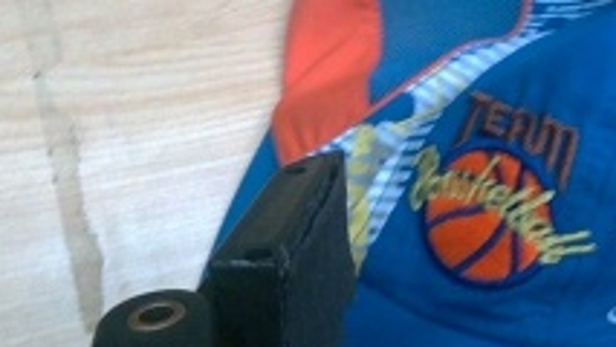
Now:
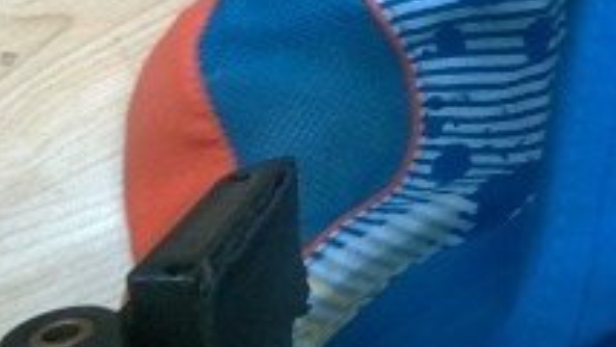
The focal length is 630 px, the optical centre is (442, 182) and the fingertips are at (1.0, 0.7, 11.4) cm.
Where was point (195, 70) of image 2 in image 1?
out of view
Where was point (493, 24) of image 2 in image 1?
out of view
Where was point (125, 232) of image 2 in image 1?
[279, 71]
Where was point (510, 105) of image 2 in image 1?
out of view
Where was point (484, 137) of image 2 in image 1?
[578, 12]
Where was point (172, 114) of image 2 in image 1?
out of view
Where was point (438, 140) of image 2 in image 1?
[542, 15]
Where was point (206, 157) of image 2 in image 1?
[360, 16]
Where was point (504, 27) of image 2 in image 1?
out of view
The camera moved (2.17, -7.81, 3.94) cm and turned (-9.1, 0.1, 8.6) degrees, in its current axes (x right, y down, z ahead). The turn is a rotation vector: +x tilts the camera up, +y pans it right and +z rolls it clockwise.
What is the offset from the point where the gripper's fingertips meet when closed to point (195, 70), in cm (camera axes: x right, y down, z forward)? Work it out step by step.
Same point in image 1: out of view, so can't triangulate
Depth by eye ≈ 15.5 cm
Right of the camera = (x - centre x) * depth / focal length = (195 - 442) * 15.5 / 630 = -6.1 cm
Down from the camera = (y - centre y) * depth / focal length = (70 - 182) * 15.5 / 630 = -2.8 cm
From the fingertips = (right, down, depth) - fingertips = (-6.1, -2.8, 15.5) - (1.0, 0.7, 11.4) = (-7.1, -3.5, 4.1) cm
Is that point where the fingertips would close? no
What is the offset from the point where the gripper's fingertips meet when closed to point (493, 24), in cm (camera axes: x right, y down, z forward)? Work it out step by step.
Same point in image 1: out of view, so can't triangulate
Depth by eye ≈ 14.3 cm
Right of the camera = (x - centre x) * depth / focal length = (493 - 442) * 14.3 / 630 = 1.2 cm
Down from the camera = (y - centre y) * depth / focal length = (24 - 182) * 14.3 / 630 = -3.6 cm
From the fingertips = (right, down, depth) - fingertips = (1.2, -3.6, 14.3) - (1.0, 0.7, 11.4) = (0.2, -4.3, 2.9) cm
Is that point where the fingertips would close? no
